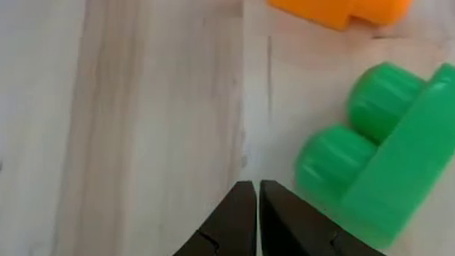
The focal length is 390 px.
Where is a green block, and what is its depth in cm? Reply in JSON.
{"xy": [370, 167], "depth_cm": 12.0}
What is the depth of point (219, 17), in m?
0.180
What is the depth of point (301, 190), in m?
0.143
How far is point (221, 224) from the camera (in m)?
0.078
